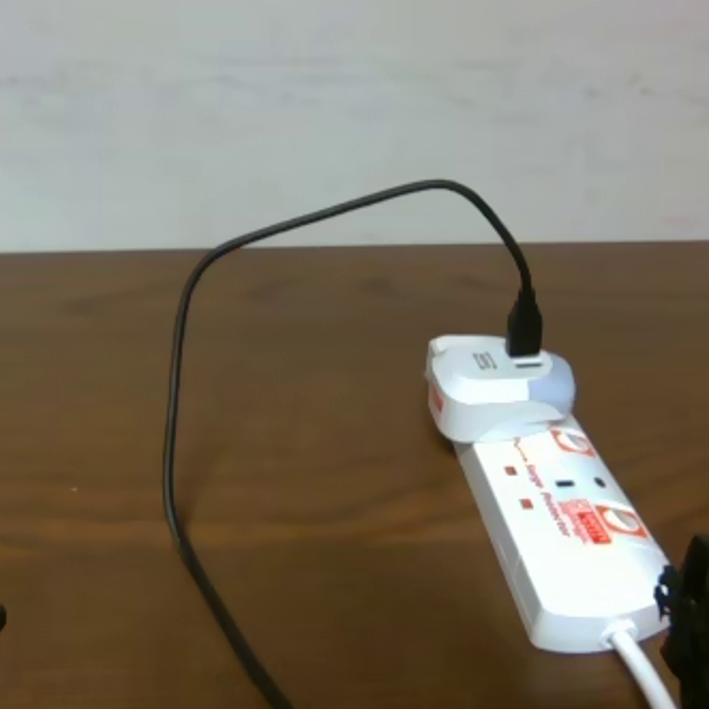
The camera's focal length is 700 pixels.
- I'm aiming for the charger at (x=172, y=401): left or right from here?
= left
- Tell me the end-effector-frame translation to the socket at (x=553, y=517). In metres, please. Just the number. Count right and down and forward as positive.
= 0.103, 0.116, 0.171
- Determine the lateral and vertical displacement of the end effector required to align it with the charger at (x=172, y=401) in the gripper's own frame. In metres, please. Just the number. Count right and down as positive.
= -0.075, 0.106
